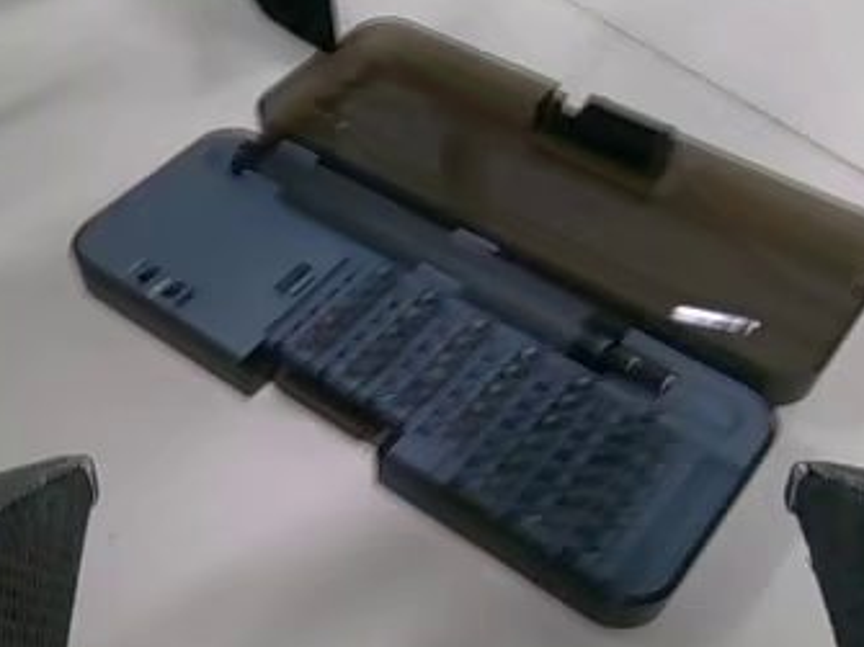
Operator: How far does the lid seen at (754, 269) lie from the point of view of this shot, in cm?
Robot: 30.1cm from the camera.
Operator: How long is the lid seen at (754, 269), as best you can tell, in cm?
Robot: I'd put the lid seen at (754, 269) at 19.3cm.
